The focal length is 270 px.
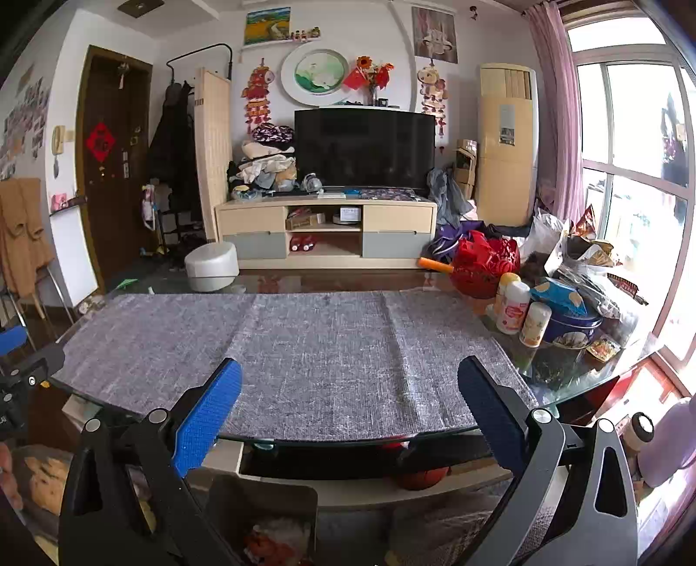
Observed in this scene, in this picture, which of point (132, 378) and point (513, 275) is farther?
point (513, 275)

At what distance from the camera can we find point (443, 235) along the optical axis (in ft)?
5.610

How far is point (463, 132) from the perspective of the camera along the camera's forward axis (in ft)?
6.062

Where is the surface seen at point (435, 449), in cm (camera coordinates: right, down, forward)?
(14.9, 27.4, 37.5)

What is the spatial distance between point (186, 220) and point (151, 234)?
480 millimetres

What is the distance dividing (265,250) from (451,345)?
152.7 cm

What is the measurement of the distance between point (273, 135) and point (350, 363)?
1855 millimetres

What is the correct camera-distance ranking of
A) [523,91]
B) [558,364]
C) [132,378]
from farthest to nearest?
[523,91] > [558,364] > [132,378]

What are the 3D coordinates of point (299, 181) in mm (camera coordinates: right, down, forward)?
(-359, -785, 1885)

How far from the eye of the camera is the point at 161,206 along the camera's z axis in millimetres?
1890

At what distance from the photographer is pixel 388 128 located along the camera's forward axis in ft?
5.809

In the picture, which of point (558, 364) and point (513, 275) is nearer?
point (558, 364)

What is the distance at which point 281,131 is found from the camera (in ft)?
5.622

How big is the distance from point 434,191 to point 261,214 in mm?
1218

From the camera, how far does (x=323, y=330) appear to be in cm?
51.8

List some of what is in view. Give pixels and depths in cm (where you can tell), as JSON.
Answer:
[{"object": "red basket", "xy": [487, 266], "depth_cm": 57.4}, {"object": "bare grey cloth", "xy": [300, 348], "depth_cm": 46.4}, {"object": "blue tin", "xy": [570, 322], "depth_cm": 40.2}, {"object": "basketball", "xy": [422, 477], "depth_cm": 41.8}, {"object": "dark bin", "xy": [261, 523]}]

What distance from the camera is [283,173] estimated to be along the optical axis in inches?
70.67

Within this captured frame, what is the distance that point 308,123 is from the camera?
1.728 m
